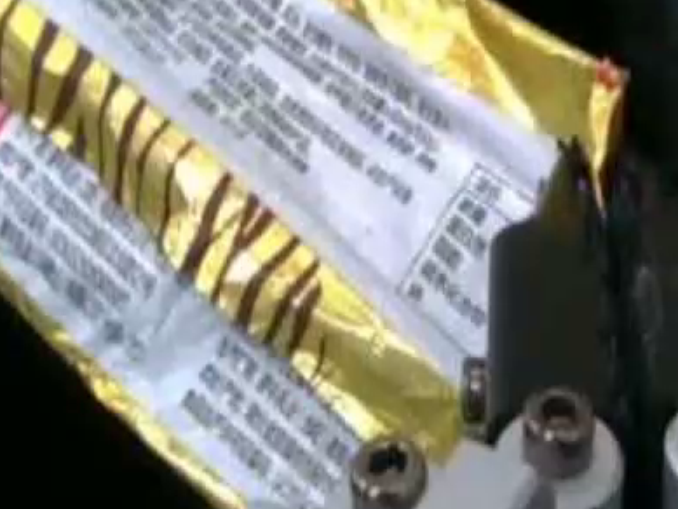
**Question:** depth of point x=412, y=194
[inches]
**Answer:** 5.9 in

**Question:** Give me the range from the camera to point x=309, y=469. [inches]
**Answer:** 5.7 in

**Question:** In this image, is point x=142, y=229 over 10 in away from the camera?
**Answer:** no

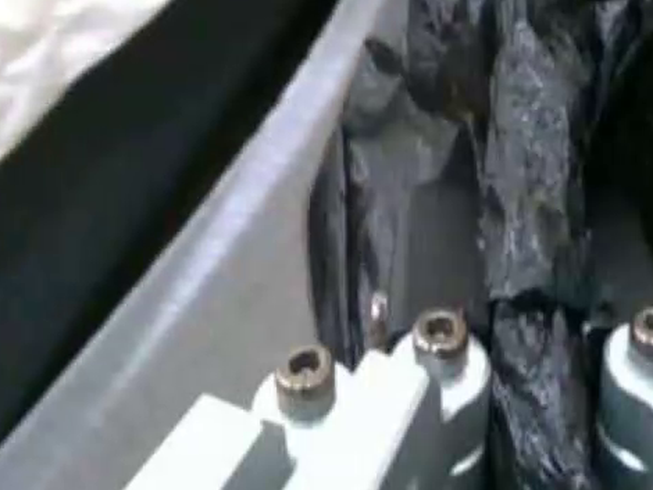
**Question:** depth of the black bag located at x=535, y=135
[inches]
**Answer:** 3.9 in

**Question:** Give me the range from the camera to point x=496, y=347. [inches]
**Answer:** 3.7 in

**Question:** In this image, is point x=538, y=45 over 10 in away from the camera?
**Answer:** no

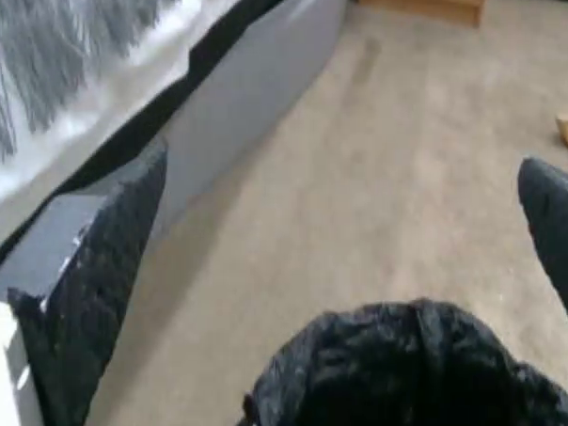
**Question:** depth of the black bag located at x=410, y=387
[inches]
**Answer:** 13.9 in

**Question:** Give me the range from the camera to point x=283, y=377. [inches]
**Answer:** 12.7 in

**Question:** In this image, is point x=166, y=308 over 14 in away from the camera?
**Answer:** yes

